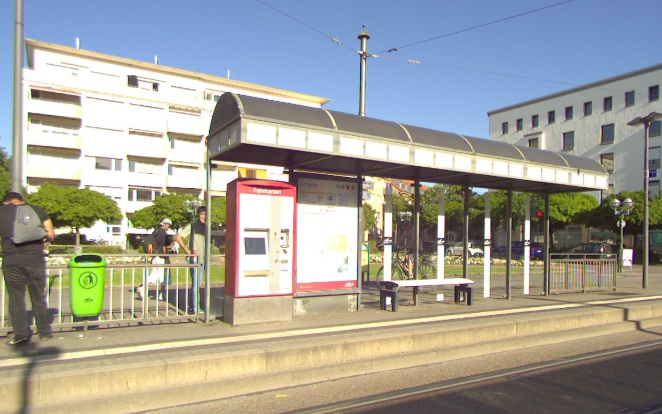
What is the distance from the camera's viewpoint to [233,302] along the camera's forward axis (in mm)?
6158

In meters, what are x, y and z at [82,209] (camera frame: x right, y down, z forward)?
(-16.32, 0.15, 30.06)

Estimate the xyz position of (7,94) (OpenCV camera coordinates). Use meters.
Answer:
(-3.80, -1.26, 5.45)

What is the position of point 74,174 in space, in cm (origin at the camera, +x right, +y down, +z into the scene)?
(-2391, -287, 4278)

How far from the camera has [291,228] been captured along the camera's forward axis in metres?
6.73

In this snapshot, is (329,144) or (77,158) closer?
(329,144)

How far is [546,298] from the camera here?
359 inches

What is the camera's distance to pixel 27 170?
135 ft

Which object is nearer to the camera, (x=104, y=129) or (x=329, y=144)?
(x=329, y=144)

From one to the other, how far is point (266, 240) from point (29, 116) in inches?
1805

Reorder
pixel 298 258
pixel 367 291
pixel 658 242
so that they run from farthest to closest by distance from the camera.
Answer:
pixel 658 242, pixel 367 291, pixel 298 258

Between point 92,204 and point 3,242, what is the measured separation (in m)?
28.6

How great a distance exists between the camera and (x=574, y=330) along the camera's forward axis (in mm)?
7225

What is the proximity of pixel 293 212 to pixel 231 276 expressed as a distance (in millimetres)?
1488

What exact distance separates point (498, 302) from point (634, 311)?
2.60 metres

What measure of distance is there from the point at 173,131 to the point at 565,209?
39.0 metres

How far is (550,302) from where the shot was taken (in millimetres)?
8506

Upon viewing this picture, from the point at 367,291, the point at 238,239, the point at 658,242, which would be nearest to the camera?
the point at 238,239

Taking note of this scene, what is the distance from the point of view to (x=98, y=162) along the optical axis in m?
50.2

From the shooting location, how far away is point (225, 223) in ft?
21.4

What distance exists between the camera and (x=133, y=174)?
46.9 metres

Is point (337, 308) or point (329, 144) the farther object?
point (337, 308)

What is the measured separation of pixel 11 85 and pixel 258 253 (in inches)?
136
